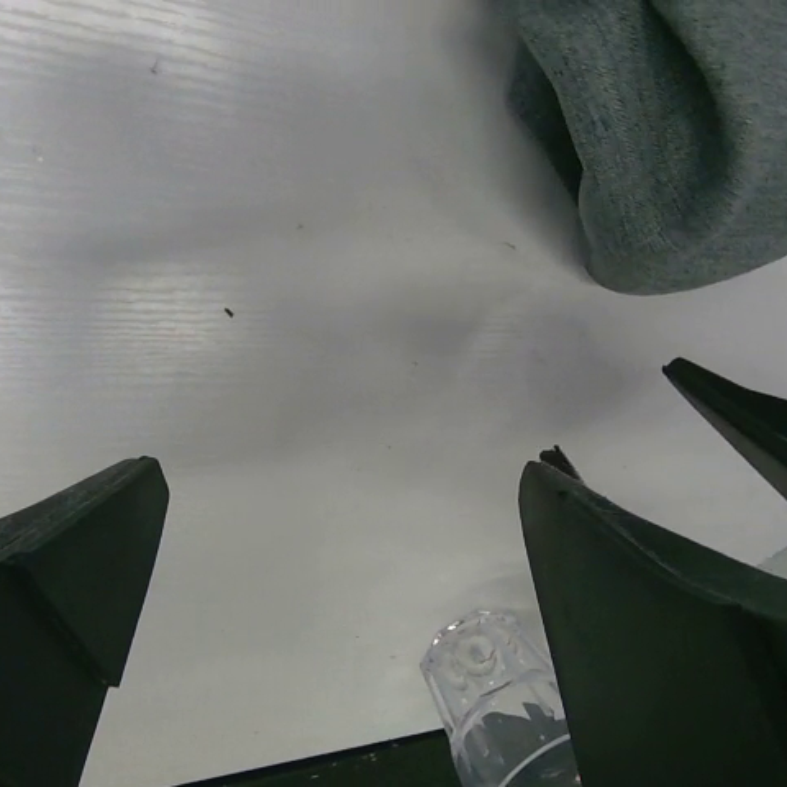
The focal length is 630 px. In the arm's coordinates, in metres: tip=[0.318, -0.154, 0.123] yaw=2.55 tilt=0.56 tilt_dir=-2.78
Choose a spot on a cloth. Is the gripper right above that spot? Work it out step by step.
Cloth: at (707, 127)
Going straight down, the gripper lands at: (250, 320)
Gap right in the picture ≈ 0.138 m
Gap up in the picture ≈ 0.072 m
Picture right, in the arm's axes = (cos(yaw), sin(yaw)) = (cos(2.55), sin(2.55)) = (-0.830, 0.558)
Picture up, in the arm's axes = (-sin(yaw), cos(yaw)) = (-0.558, -0.830)
Move = gap right × picture right + gap up × picture up = 0.138 × (-0.830, 0.558) + 0.072 × (-0.558, -0.830) = (-0.155, 0.017) m
New position = tip + move = (0.318, -0.154) + (-0.155, 0.017) = (0.163, -0.137) m
Distance to move = √((-0.155)² + 0.017²) = 0.156 m
Lined up (within 0.02 m)? 0.156 ≥ 0.02, so no
